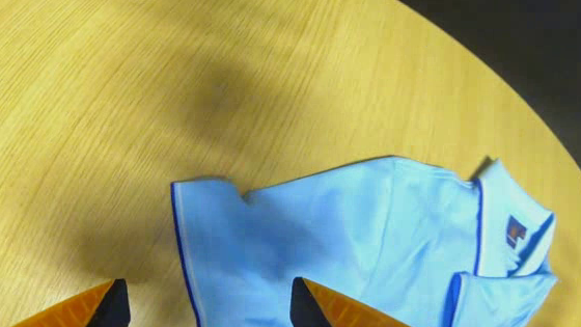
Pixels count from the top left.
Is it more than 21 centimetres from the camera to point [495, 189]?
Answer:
yes
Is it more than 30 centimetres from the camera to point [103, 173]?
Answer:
no
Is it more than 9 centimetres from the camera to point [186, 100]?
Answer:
yes
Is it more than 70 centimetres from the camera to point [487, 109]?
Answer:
no
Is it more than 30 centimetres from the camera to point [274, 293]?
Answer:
no
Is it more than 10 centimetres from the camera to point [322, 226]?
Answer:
yes
